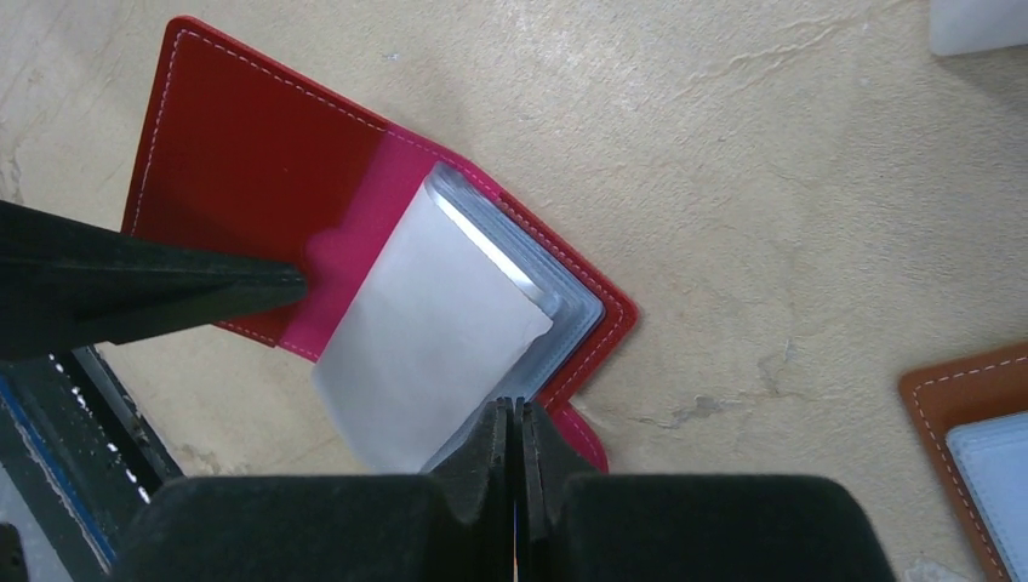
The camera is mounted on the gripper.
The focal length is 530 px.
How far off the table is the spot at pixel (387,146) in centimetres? 2.0
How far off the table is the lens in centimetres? 15.3
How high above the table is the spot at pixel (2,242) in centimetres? 10.3
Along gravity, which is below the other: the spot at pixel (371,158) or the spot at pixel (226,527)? spot at pixel (371,158)
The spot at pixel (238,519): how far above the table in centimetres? 13.1
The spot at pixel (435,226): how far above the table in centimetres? 2.0
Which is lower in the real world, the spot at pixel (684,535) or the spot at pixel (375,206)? spot at pixel (375,206)
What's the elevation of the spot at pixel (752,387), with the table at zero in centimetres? 0.0
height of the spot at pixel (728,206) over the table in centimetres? 0.0
